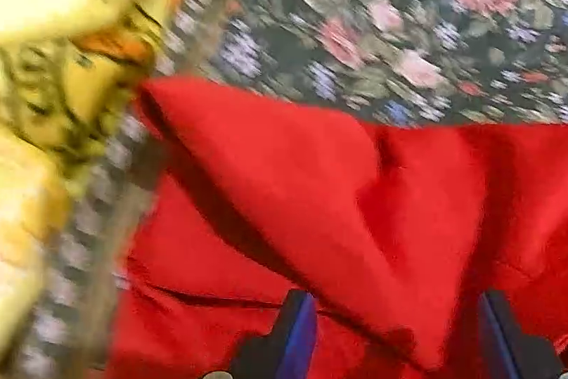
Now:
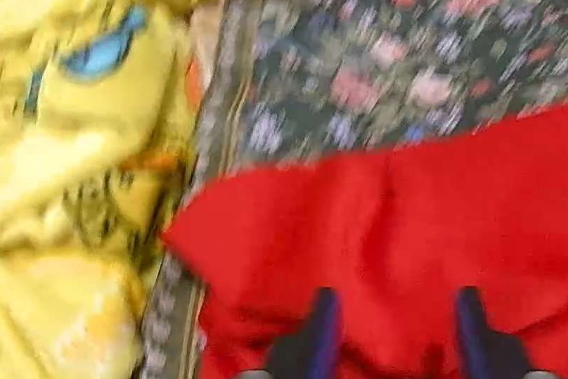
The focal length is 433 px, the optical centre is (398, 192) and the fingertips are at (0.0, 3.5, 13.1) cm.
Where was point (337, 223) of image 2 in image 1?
[326, 172]
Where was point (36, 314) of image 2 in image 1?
out of view
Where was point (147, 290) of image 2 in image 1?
[72, 201]
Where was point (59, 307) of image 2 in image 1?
out of view
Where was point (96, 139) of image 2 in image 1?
out of view
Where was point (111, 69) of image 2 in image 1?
out of view
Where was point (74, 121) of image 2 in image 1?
out of view
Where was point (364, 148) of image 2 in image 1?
[344, 103]
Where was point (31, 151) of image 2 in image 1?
out of view
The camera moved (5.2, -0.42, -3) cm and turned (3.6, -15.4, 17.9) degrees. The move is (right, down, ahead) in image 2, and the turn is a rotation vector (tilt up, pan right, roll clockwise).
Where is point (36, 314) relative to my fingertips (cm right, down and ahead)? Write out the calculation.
Same point in image 1: out of view, so can't triangulate
Depth ≈ 16.2 cm
Right of the camera ≈ -19.2 cm
Down from the camera ≈ 6.5 cm
Offset = (right, down, depth) - fingertips = (-19.2, 6.5, 16.2) - (0.0, 3.5, 13.1) = (-19.2, 3.0, 3.1) cm
Between the fingers? no
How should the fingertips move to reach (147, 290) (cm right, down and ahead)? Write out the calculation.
Same point in image 1: (72, 201)
Lens distortion: too large to triangulate
Depth ≈ 22.0 cm
Right of the camera ≈ -14.8 cm
Down from the camera ≈ 5.8 cm
Offset = (right, down, depth) - fingertips = (-14.8, 5.8, 22.0) - (0.0, 3.5, 13.1) = (-14.8, 2.3, 8.9) cm
Between the fingers? no
